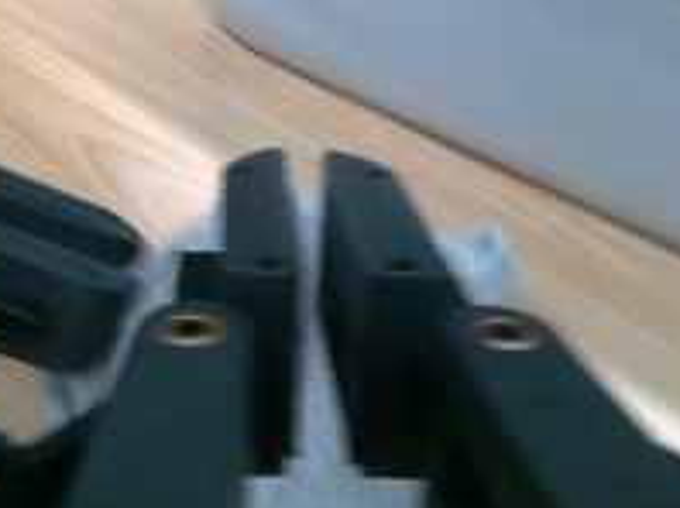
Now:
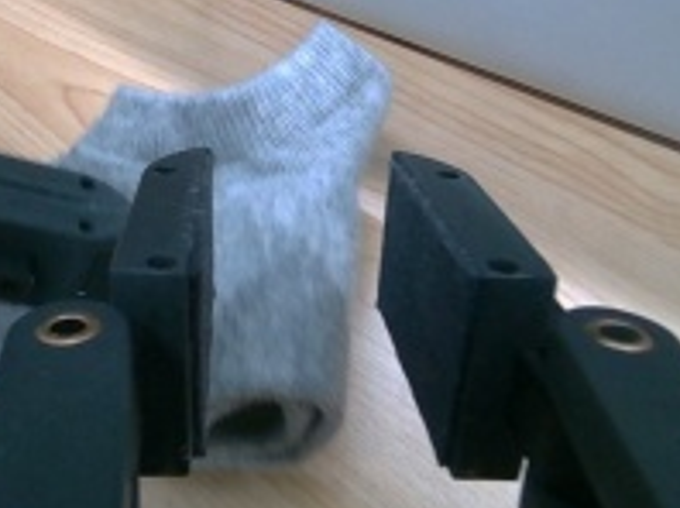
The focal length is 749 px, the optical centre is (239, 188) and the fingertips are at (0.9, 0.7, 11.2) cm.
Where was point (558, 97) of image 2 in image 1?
[536, 180]
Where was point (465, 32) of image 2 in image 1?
[460, 118]
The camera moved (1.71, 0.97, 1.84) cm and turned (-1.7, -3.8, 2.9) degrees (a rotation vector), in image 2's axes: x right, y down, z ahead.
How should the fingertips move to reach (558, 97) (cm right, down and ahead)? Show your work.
In image 1: (536, 180)
Lens distortion: small
Without the rotation = (536, 180) rotated by (1.7, 3.8, -2.9) degrees = (594, 140)
Shift in y = 140 - 97 = 43 px
Pixels from centre = 140 - 188 = -48 px
Depth = (focal length * move down - pixels from centre * move ahead) / shift = (749 * 0.97 - (-48) * 1.84) / 43 = (726.53 - (-88.32)) / 43 = 814.85 / 43 = 18.9 cm
Right of the camera = (x - centre x) * depth / focal length = (558 - 239) * 18.9 / 749 = 8.0 cm
Down from the camera = (y - centre y) * depth / focal length = (97 - 188) * 18.9 / 749 = -2.3 cm
Offset = (right, down, depth) - fingertips = (8.0, -2.3, 18.9) - (0.9, 0.7, 11.2) = (7.1, -3.0, 7.7) cm
Between the fingers? no
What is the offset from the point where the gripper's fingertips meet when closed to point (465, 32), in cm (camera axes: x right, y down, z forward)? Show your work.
In image 1: (460, 118)
Lens distortion: small
Without the rotation = (460, 118) rotated by (1.7, 3.8, -2.9) degrees = (511, 81)
Shift in y = 81 - 32 = 49 px
Pixels from centre = 81 - 188 = -107 px
Depth = (focal length * move down - pixels from centre * move ahead) / shift = (749 * 0.97 - (-107) * 1.84) / 49 = (726.53 - (-196.88)) / 49 = 923.41 / 49 = 18.8 cm
Right of the camera = (x - centre x) * depth / focal length = (465 - 239) * 18.8 / 749 = 5.7 cm
Down from the camera = (y - centre y) * depth / focal length = (32 - 188) * 18.8 / 749 = -3.9 cm
Offset = (right, down, depth) - fingertips = (5.7, -3.9, 18.8) - (0.9, 0.7, 11.2) = (4.8, -4.6, 7.6) cm
Between the fingers? no
